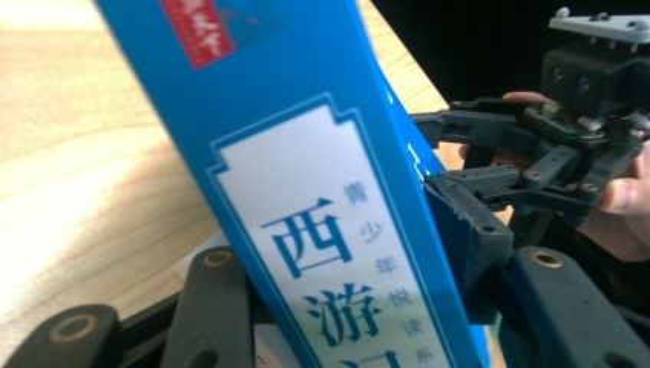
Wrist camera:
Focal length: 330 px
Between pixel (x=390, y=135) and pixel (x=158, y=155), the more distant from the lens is pixel (x=158, y=155).
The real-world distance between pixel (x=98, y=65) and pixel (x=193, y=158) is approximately 4.8 inches.
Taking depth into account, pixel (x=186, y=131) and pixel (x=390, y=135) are 1.5 inches apart.
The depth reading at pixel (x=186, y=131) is 2.4 inches.
